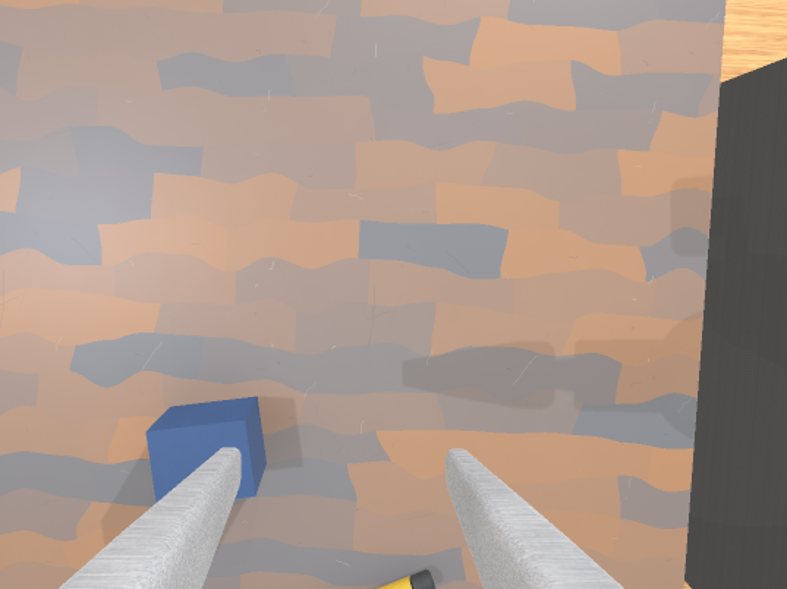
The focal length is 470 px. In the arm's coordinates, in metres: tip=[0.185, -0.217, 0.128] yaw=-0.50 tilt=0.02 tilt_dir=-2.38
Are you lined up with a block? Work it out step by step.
Block: pixel (202, 437)
Spot straight below the gripper: (344, 368)
Offset right in the picture ≈ -0.064 m
Offset up in the picture ≈ -0.023 m
Picture right, in the arm's axes = (cos(yaw), sin(yaw)) = (cos(-0.50), sin(-0.50)) = (0.878, -0.479)
Picture up, in the arm's axes = (-sin(yaw), cos(yaw)) = (0.479, 0.878)
Move = offset right × picture right + offset up × picture up = -0.064 × (0.878, -0.479) + (-0.023) × (0.479, 0.878) = (-0.067, 0.010) m
New position = tip + move = (0.185, -0.217) + (-0.067, 0.010) = (0.118, -0.207) m
Length of the move = √((-0.067)² + 0.010²) = 0.068 m
Lined up (within 0.02 m)? 0.068 ≥ 0.02, so no
